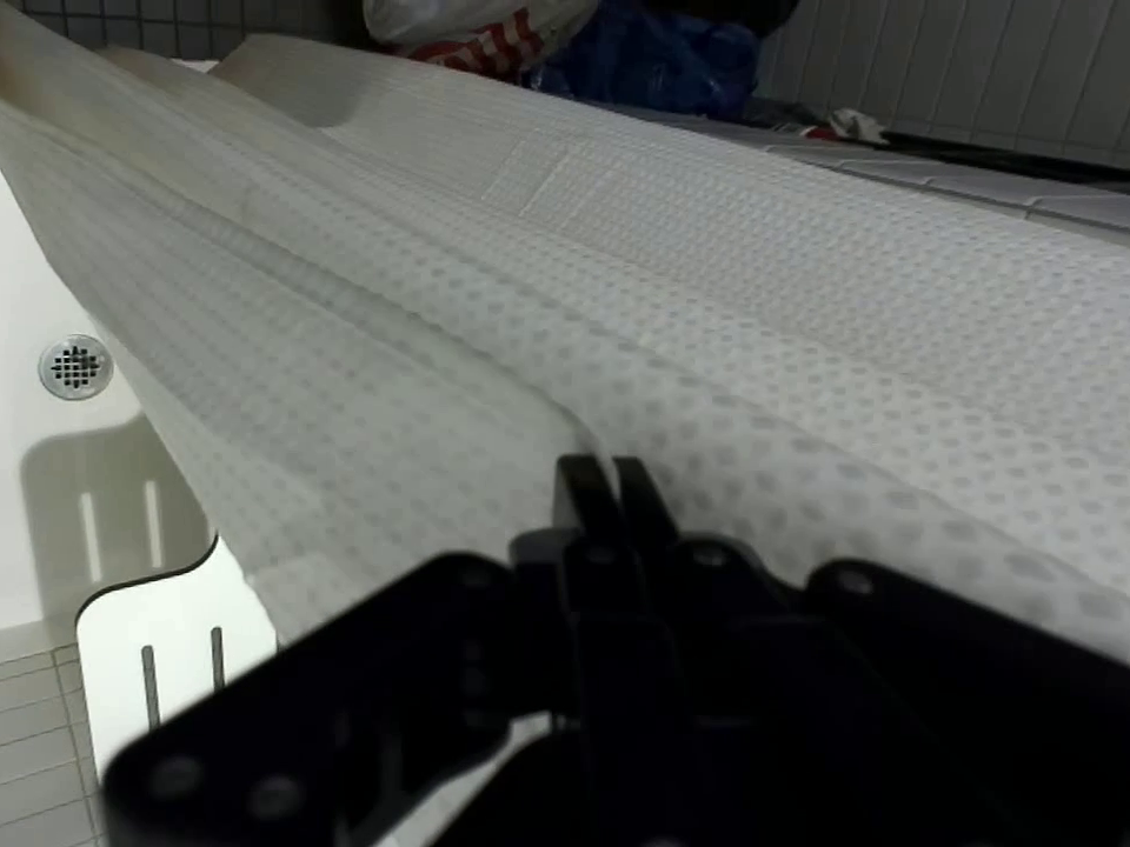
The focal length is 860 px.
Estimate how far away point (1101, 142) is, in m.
1.41
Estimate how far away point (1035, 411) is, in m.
0.35
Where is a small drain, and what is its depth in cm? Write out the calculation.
Position in the image: (74, 360)
Edge pixels: (75, 335), (75, 399)
Size in pixels = 399 - 335 = 64 px
True size: about 10.8 cm
Distance = focal length * true size / size in pixels = 860 * 10.8 / 64 = 145.1 cm
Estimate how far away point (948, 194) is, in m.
0.58
